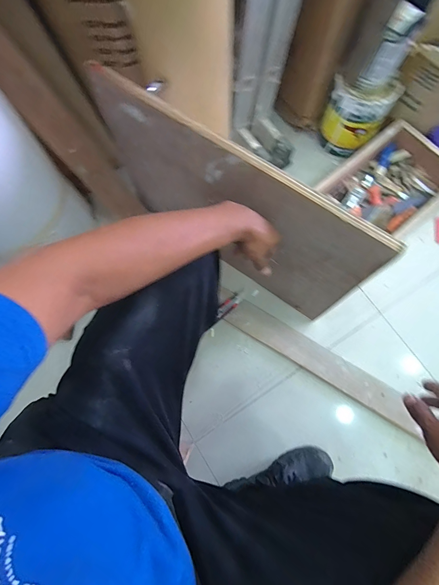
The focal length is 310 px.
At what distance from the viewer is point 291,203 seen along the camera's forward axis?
0.507m

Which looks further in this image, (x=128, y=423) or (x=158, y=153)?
(x=158, y=153)

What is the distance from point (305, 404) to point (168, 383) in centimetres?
49.1

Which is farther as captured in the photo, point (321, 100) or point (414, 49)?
point (321, 100)

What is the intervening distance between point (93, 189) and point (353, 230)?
647mm

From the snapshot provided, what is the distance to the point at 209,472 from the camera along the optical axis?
731 mm

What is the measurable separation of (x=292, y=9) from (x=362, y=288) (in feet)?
2.184

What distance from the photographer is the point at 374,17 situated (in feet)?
2.256

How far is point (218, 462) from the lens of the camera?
2.434ft

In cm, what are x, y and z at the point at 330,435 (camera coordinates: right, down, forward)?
(27.7, 35.9, 77.6)

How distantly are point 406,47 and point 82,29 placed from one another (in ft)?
2.336

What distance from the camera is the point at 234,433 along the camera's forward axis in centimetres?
77.1

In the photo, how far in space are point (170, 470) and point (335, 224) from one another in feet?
1.424

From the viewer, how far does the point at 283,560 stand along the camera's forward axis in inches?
13.78

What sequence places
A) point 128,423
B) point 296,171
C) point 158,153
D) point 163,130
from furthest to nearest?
point 296,171, point 158,153, point 163,130, point 128,423

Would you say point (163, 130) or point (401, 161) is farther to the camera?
point (401, 161)

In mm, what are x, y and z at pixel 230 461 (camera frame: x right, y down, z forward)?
(26, 407, 748)

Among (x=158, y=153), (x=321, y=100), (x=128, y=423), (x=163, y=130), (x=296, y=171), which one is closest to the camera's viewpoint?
(x=128, y=423)

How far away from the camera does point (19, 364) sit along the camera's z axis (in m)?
0.218

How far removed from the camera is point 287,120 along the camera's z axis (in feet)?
3.061

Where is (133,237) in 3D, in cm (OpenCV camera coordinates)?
(-9.4, -6.1, 33.8)

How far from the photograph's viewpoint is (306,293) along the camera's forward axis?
2.408 ft

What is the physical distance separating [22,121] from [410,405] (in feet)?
2.675
